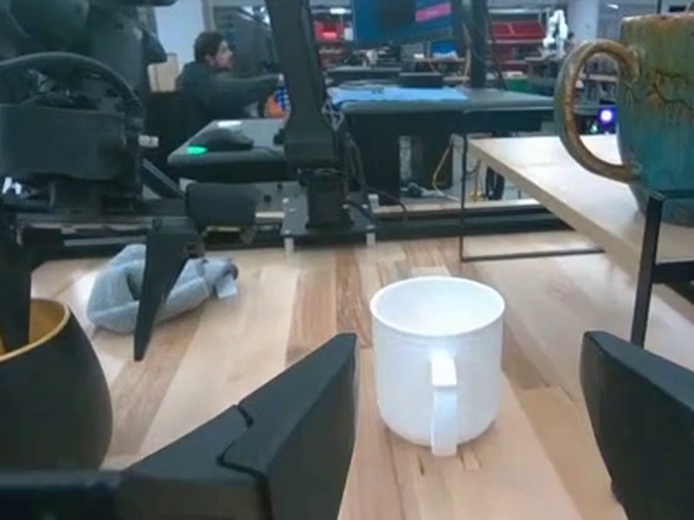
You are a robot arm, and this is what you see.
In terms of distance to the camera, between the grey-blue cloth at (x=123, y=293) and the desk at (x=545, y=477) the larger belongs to the grey-blue cloth.
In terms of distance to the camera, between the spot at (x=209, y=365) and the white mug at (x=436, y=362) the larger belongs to the spot at (x=209, y=365).
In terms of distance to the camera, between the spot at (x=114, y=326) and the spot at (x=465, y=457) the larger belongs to the spot at (x=114, y=326).
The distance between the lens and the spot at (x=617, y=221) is 12.5 inches.
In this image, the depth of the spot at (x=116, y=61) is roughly 12.9 inches.
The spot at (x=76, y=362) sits 12.8 inches from the camera.
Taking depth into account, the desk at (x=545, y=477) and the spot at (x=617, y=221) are 6.4 inches apart.
